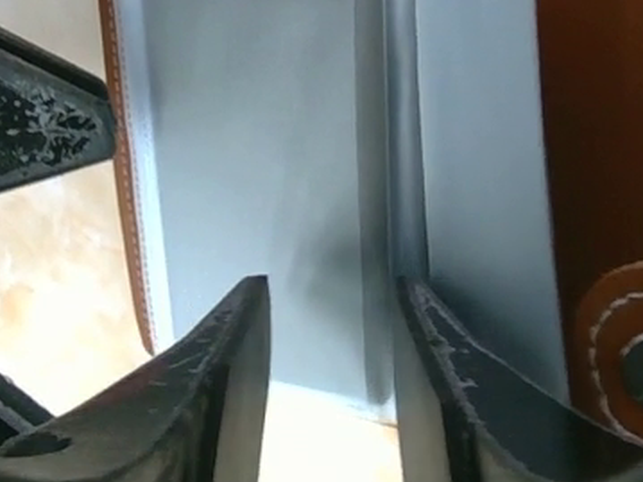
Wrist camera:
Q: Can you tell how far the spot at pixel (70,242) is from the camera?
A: About 22.6 cm
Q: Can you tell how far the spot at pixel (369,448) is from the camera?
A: About 18.0 cm
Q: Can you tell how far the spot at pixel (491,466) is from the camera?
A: About 6.6 cm
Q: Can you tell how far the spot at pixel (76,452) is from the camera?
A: About 7.1 cm
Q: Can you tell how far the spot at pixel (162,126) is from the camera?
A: About 17.3 cm
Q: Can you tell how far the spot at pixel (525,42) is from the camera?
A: About 11.6 cm
